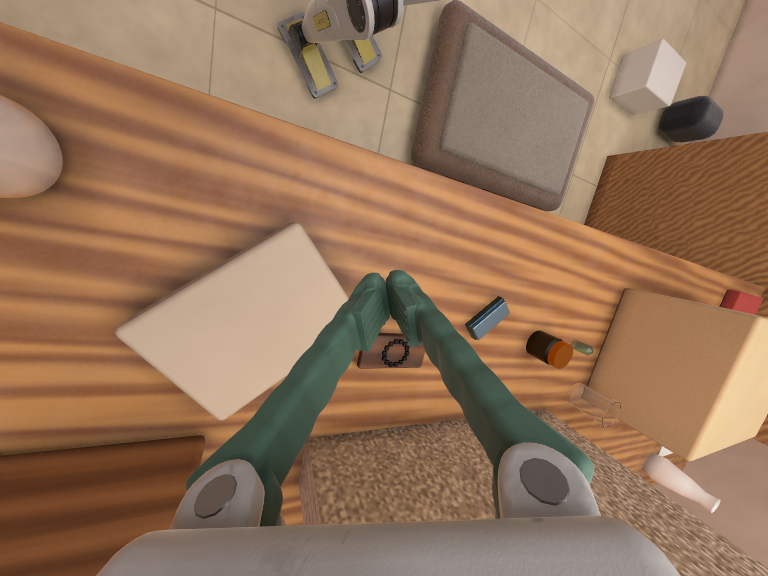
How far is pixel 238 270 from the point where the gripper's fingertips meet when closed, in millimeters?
208

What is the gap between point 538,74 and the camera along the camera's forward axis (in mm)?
1187

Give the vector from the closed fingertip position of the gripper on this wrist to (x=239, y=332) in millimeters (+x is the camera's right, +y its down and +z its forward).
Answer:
(-172, 49, 144)

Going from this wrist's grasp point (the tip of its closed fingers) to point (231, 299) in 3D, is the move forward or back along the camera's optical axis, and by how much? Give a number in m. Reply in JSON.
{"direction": "forward", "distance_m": 0.131}

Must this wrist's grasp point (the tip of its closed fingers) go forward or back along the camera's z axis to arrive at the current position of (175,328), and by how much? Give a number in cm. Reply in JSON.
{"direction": "forward", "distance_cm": 11.7}

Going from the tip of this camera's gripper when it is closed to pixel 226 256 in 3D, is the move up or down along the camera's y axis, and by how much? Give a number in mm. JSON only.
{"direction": "up", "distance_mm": 42}

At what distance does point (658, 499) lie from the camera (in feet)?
1.56

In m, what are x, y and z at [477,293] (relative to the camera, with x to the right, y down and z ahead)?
(0.174, 0.010, 0.509)

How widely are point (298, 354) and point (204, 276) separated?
0.467 feet

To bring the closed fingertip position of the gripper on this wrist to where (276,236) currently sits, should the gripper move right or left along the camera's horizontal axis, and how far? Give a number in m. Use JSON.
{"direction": "left", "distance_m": 0.125}

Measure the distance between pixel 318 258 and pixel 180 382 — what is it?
0.685 feet

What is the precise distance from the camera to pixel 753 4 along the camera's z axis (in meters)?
1.77

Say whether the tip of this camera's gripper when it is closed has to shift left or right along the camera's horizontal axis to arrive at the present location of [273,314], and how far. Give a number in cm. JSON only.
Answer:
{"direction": "left", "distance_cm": 13.6}

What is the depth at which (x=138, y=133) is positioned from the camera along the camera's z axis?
27.6 centimetres

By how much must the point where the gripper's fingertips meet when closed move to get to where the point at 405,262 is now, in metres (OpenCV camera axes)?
(0.031, -0.044, 0.256)

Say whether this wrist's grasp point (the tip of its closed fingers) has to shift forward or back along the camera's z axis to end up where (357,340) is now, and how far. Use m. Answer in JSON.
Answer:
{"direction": "back", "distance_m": 0.034}

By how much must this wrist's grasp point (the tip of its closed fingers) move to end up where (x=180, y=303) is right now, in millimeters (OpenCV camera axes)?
(-218, 13, 113)

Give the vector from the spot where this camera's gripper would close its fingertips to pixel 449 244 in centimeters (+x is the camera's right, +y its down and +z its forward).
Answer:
(10.7, -7.6, 28.0)

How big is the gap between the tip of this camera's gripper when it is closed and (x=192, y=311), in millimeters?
242
